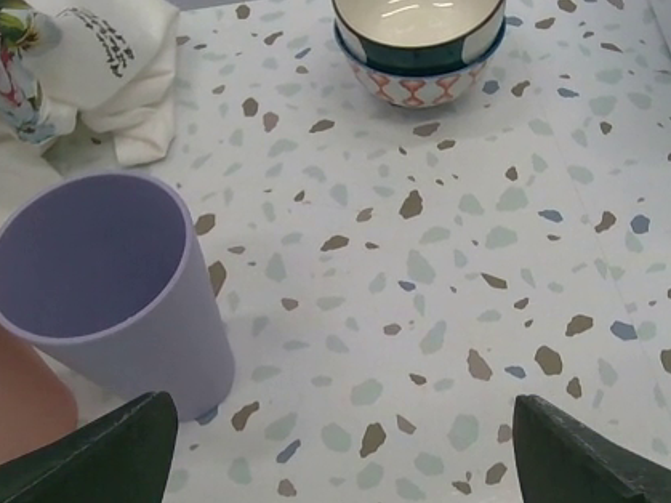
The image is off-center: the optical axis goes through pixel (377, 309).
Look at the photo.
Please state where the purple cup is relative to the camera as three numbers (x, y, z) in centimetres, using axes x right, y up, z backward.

(-13.8, 1.1, -32.3)

